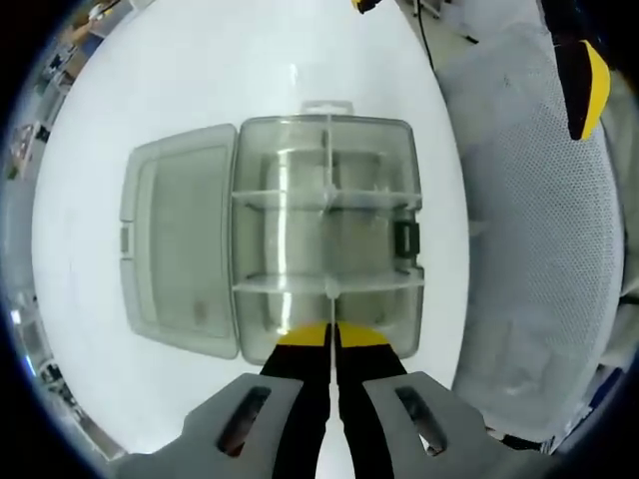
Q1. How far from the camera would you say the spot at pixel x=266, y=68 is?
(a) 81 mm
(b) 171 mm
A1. (b)

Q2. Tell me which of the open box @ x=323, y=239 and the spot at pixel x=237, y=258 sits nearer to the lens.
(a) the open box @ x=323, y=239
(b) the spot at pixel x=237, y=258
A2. (b)

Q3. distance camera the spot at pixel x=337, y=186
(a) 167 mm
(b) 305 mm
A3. (a)

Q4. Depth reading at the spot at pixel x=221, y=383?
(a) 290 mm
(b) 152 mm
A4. (b)

